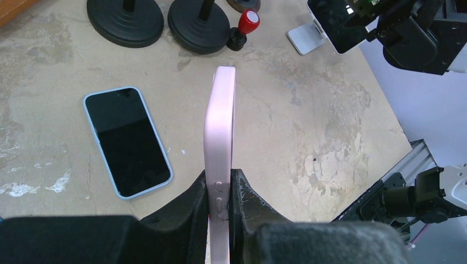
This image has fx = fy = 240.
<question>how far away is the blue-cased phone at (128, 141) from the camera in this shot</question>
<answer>12.5 inches</answer>
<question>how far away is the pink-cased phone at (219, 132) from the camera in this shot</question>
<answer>3.8 inches</answer>
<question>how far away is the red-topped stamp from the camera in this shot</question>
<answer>16.1 inches</answer>
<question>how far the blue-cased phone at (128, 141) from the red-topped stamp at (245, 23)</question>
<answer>10.8 inches</answer>
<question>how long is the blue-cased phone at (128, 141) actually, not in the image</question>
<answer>5.9 inches</answer>
